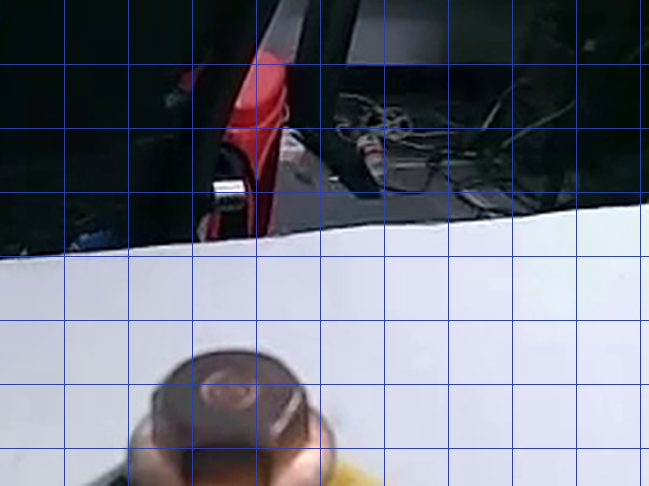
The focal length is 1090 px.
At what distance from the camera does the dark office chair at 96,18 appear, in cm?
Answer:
76 centimeters.
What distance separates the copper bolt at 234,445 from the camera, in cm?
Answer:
11 centimeters.
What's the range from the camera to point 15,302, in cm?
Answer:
57 centimeters.
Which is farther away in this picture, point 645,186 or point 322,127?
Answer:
Point 322,127.
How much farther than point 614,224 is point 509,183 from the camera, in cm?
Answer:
165 centimeters.
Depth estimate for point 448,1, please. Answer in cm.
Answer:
275 centimeters.
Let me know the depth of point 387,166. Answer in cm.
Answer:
242 centimeters.
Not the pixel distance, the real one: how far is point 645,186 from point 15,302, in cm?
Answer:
139 centimeters.
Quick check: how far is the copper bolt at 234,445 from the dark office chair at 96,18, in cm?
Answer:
69 centimeters.
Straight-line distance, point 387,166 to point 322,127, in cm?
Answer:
17 centimeters.
